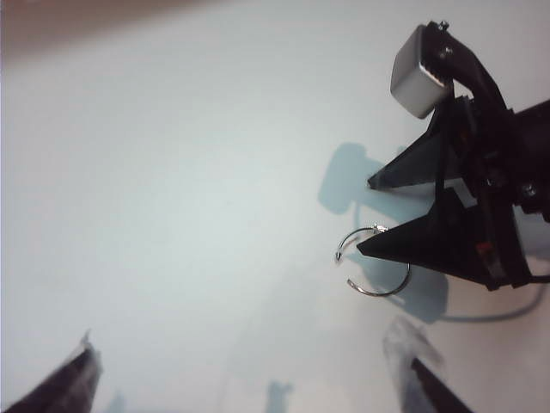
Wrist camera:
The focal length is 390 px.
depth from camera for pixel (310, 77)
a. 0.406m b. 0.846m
a
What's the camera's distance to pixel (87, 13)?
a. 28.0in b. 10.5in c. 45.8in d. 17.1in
d
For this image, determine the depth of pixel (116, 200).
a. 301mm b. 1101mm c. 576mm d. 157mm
a
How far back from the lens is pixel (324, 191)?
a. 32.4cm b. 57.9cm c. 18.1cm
a
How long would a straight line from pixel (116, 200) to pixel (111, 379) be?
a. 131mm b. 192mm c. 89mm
a
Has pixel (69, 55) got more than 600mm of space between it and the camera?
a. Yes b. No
b
